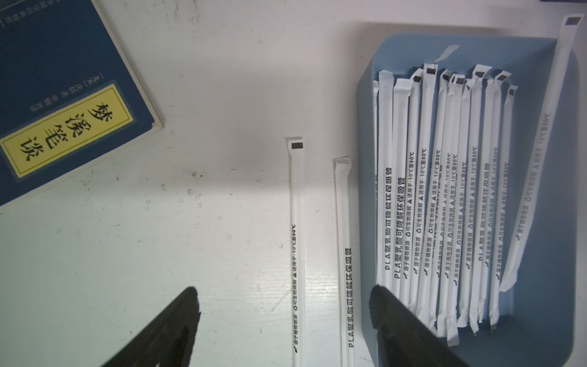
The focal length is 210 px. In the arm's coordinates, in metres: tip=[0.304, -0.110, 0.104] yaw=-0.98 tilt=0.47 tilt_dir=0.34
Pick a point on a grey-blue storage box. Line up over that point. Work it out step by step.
Grey-blue storage box: pixel (530, 339)
Where the gripper would land: (277, 238)
Error right in the image ≈ 0.241 m
Error up in the image ≈ -0.094 m
Image right, in the arm's axes = (cos(yaw), sin(yaw)) = (cos(-0.98), sin(-0.98)) = (0.557, -0.830)
Image up, in the arm's axes = (-sin(yaw), cos(yaw)) = (0.830, 0.557)
Move = error right · image right + error up · image up = 0.241 · (0.557, -0.830) + (-0.094) · (0.830, 0.557) = (0.056, -0.252) m
New position = tip + move = (0.304, -0.110) + (0.056, -0.252) = (0.360, -0.362) m
Length of the move = √(0.056² + (-0.252)²) = 0.258 m
Lined up to begin with (within 0.02 m)? 0.258 ≥ 0.02, so no
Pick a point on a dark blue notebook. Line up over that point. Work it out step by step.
Dark blue notebook: pixel (76, 107)
Where the gripper would land: (277, 238)
Error right in the image ≈ -0.155 m
Error up in the image ≈ 0.104 m
Image right, in the arm's axes = (cos(yaw), sin(yaw)) = (cos(-0.98), sin(-0.98)) = (0.557, -0.830)
Image up, in the arm's axes = (-sin(yaw), cos(yaw)) = (0.830, 0.557)
Move = error right · image right + error up · image up = -0.155 · (0.557, -0.830) + 0.104 · (0.830, 0.557) = (0.000, 0.187) m
New position = tip + move = (0.304, -0.110) + (0.000, 0.187) = (0.304, 0.077) m
Length of the move = √(0.000² + 0.187²) = 0.187 m
Lined up to begin with (within 0.02 m)? 0.187 ≥ 0.02, so no
